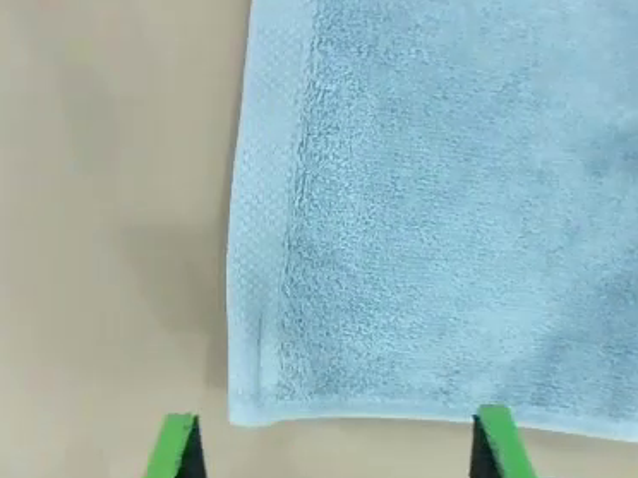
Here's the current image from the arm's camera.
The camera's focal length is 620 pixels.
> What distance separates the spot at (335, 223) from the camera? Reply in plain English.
Depth: 8.0 in.
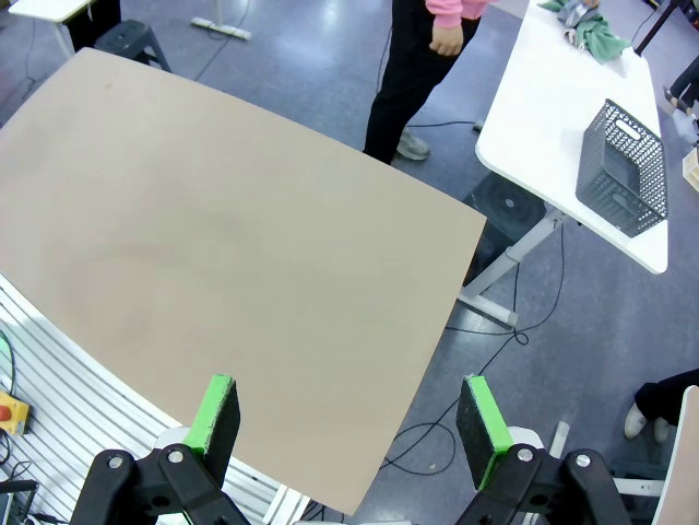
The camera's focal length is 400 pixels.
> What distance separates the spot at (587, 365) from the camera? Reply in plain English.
Depth: 63.3 in.
